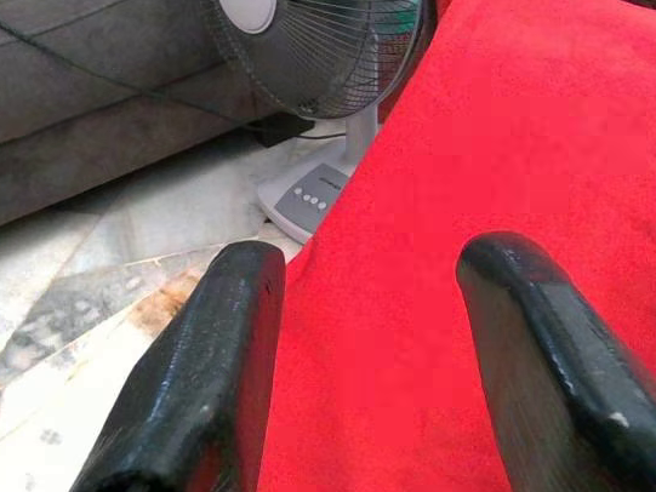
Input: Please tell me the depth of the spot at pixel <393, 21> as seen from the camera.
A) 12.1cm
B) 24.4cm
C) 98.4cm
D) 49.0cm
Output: D)
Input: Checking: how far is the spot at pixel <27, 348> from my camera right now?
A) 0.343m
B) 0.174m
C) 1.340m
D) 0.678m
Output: D)
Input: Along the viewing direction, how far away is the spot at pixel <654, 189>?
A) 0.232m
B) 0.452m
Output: A)
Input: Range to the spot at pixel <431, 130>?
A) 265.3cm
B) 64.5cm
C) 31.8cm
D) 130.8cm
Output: C)
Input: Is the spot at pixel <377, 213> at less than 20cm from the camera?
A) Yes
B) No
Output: B)
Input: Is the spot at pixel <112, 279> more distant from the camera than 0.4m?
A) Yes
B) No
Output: A)
